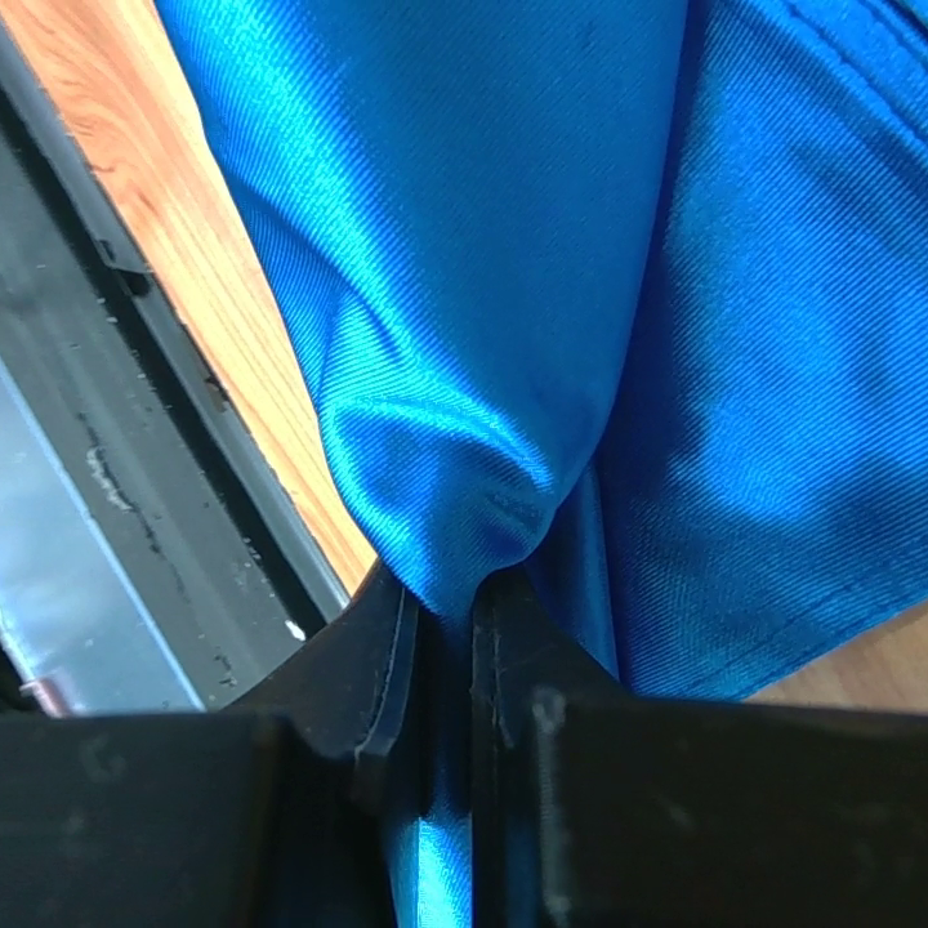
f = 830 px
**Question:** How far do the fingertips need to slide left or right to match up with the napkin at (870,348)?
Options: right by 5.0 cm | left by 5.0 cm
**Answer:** right by 5.0 cm

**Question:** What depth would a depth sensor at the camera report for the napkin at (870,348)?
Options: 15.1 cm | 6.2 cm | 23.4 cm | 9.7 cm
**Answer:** 9.7 cm

